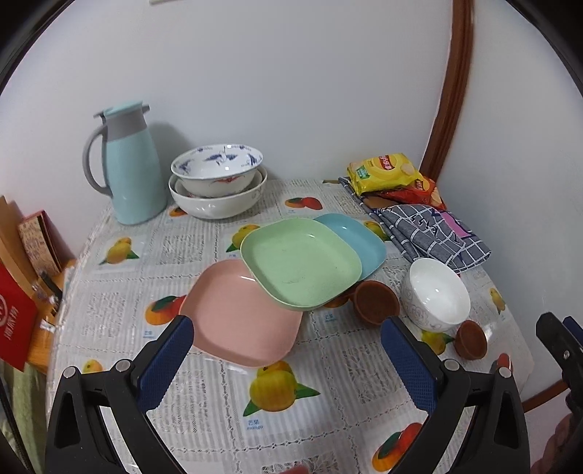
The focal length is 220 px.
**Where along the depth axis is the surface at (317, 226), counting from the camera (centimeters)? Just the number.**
33.7

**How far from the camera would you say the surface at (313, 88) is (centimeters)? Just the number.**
42.1

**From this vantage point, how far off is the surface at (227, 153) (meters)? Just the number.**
0.456

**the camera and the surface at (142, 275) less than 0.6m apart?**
yes

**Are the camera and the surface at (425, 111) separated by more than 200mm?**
yes

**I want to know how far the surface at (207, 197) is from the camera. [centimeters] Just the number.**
37.3

